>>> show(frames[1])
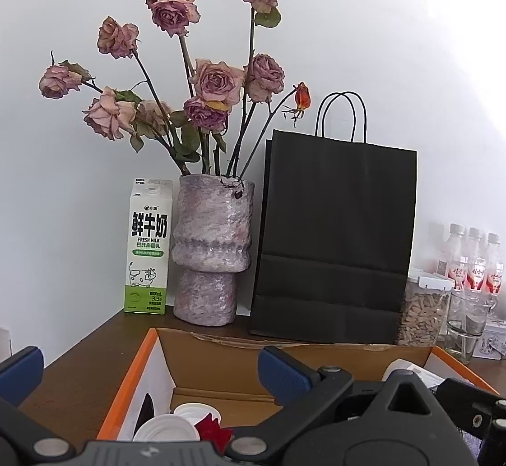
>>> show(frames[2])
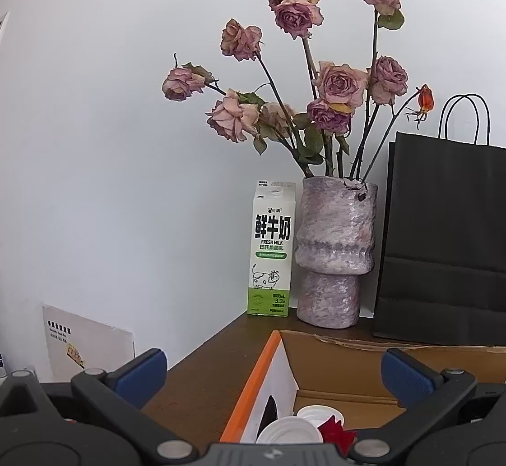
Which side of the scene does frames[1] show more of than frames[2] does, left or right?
right
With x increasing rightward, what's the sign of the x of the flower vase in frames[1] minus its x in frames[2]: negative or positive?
negative
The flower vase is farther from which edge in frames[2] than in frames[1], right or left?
left
